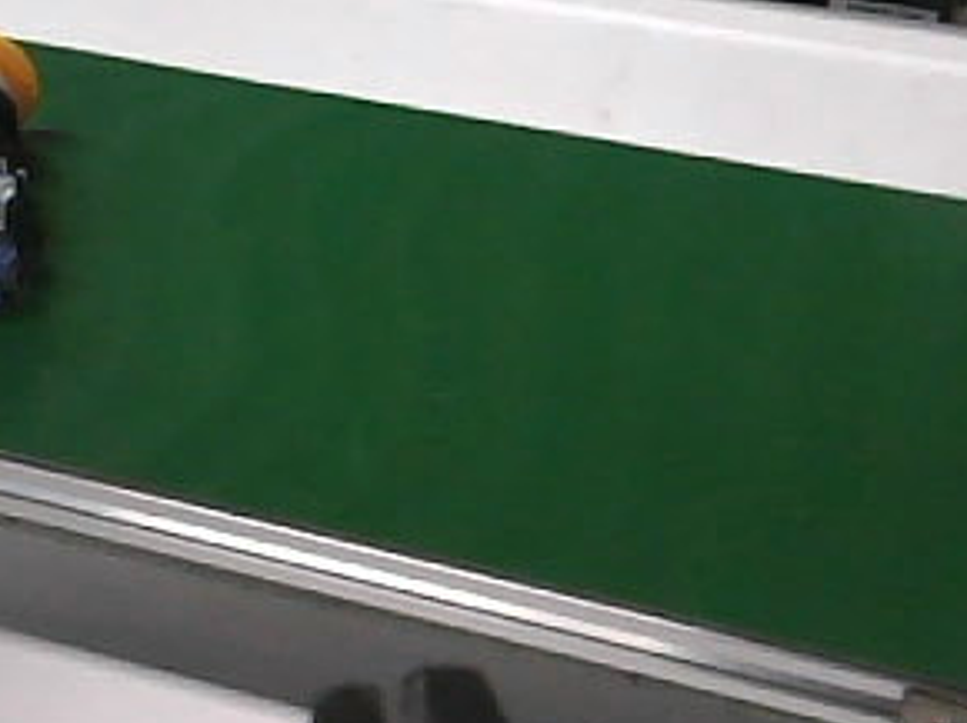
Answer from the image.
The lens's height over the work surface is 13 in.
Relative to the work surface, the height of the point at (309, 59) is 0 in.
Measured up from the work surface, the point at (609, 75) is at 0 in.
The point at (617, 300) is 3 in above the work surface.
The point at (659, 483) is 3 in above the work surface.
